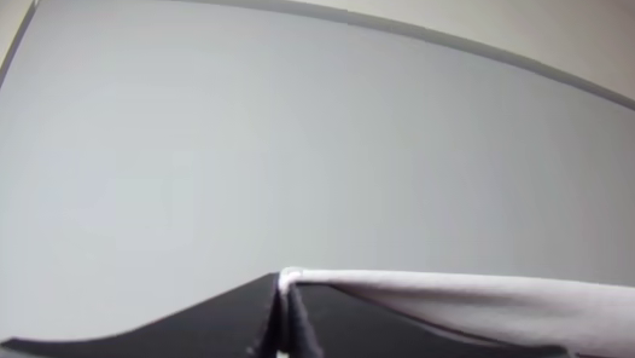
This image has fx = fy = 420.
**the camera and the spot at pixel column 523, row 156 less than 1 m apart?**
yes

**Say the depth of the spot at pixel column 215, row 102. Use metres. Round it.**
0.73 m

**Find the distance between the spot at pixel column 98, row 275 and the camera. Use metres. Round it.**
0.63 m

**If I'm looking through this camera, how far away is the spot at pixel column 401, row 180? Use metres. Round it.**
0.73 m

**Now find how far the spot at pixel column 401, row 180 is from the spot at pixel column 401, row 241. Use metres. Round it.**
0.11 m

